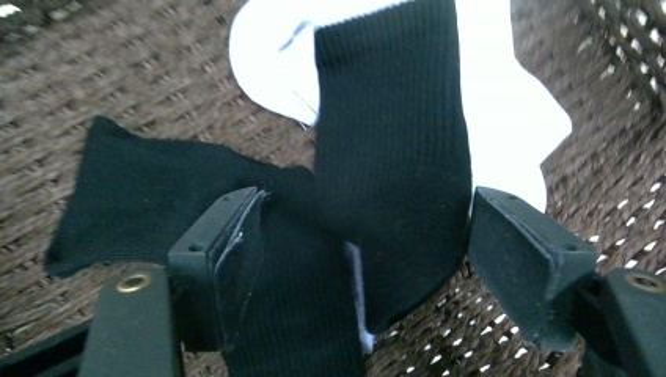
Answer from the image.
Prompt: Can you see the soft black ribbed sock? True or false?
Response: True

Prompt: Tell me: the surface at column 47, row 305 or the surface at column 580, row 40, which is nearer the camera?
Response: The surface at column 47, row 305 is closer.

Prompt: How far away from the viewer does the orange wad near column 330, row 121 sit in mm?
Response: This photo doesn't show any orange wad.

